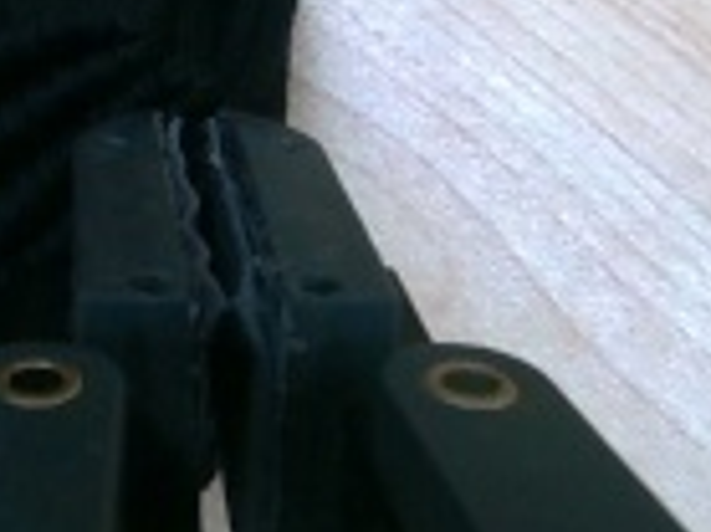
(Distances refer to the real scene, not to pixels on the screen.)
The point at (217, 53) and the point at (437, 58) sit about 3.5cm from each other.
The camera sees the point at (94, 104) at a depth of 10.4cm.
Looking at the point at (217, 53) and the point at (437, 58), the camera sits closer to the point at (217, 53).
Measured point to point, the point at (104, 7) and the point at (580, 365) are 6.9cm apart.
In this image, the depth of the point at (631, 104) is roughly 14.0cm.
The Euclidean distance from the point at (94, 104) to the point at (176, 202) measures 2.5cm.
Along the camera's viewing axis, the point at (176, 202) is 8.5cm out.
